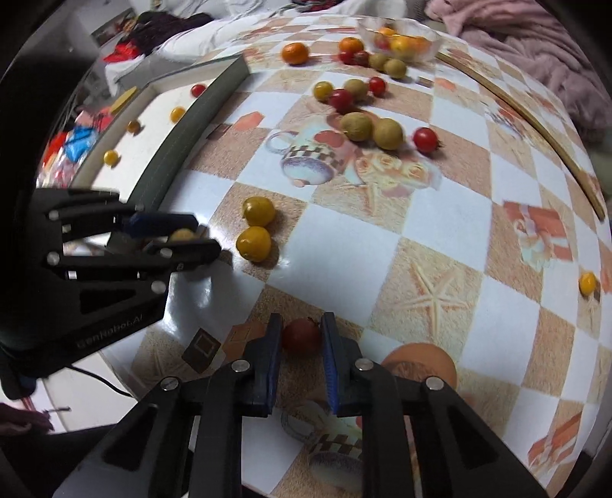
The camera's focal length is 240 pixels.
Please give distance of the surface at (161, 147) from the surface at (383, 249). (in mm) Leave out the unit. 201
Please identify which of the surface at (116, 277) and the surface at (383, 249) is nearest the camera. surface at (116, 277)
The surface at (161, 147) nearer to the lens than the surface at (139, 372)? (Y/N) N.
